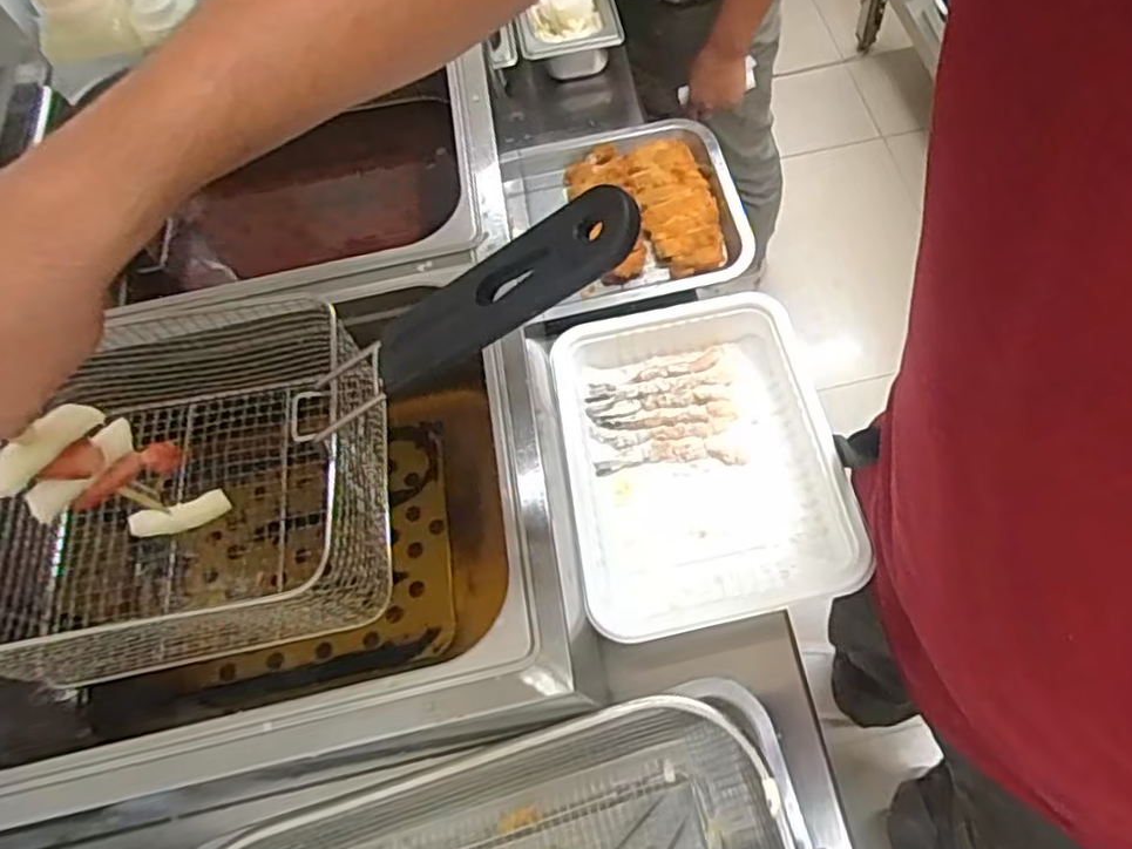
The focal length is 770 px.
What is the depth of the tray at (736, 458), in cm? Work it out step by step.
Edges: (670, 307), (736, 621)
True span: about 24.6 cm
Apparent span = sqrt((736 - 670)^2 + (621 - 307)^2) = 321 px
Distance = focal length * true span / apparent span = 770 * 24.6 / 321 = 59.0 cm
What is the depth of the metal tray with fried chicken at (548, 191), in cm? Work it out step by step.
Edges: (510, 234), (732, 180)
True span: about 22.2 cm
Apparent span = sqrt((732 - 510)^2 + (234 - 180)^2) = 228 px
Distance = focal length * true span / apparent span = 770 * 22.2 / 228 = 75.0 cm
